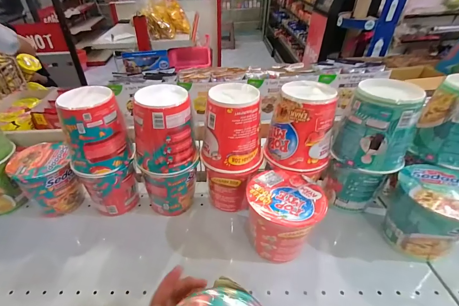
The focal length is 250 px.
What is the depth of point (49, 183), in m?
0.426
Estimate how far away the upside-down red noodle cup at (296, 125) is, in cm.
38.5
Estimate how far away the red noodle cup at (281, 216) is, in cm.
38.3
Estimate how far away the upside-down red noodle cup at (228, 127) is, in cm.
39.1
